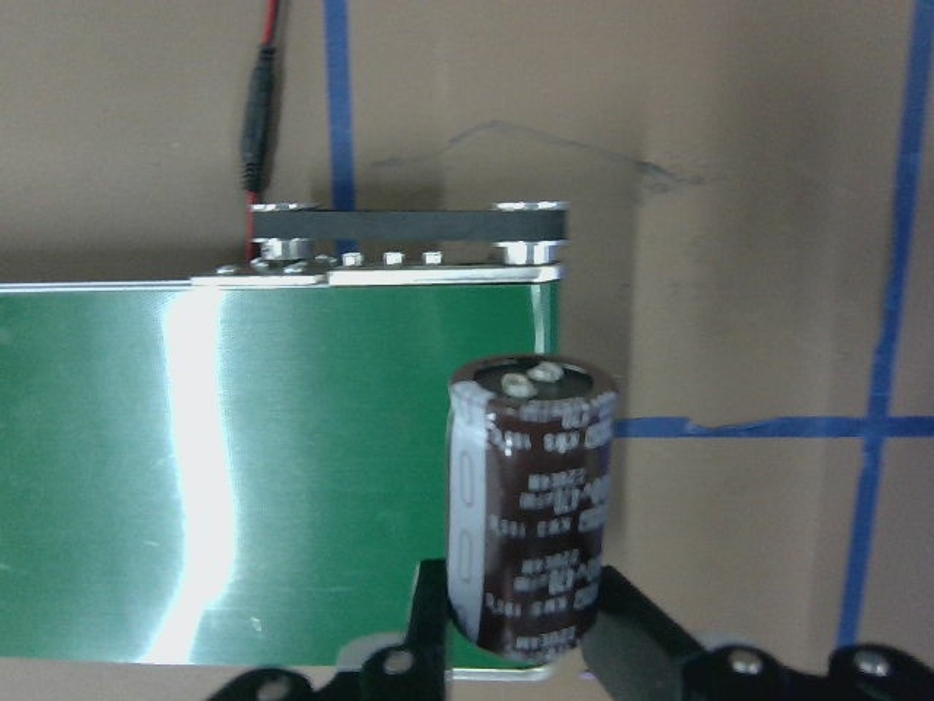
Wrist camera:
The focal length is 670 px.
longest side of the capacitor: 5.9 centimetres
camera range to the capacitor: 11.8 centimetres
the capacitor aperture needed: 3.0 centimetres
